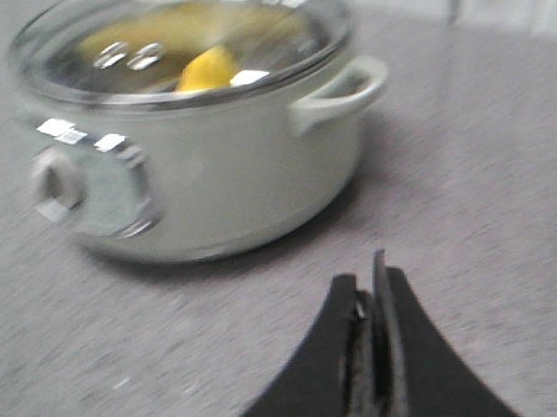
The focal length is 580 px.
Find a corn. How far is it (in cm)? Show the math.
Pixel: (210, 69)
Edges: (181, 73), (236, 63)
Size in pixels = sqrt((236 - 181)^2 + (73 - 63)^2) = 56 px
Actual size: about 4.2 cm
Distance from the camera = focal length * actual size / size in pixels = 580 * 4.2 / 56 = 43.5 cm
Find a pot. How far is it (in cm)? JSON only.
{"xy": [210, 171], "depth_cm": 36.1}
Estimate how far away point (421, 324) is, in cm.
9.1
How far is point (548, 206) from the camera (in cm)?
46.2
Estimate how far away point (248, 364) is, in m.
0.351
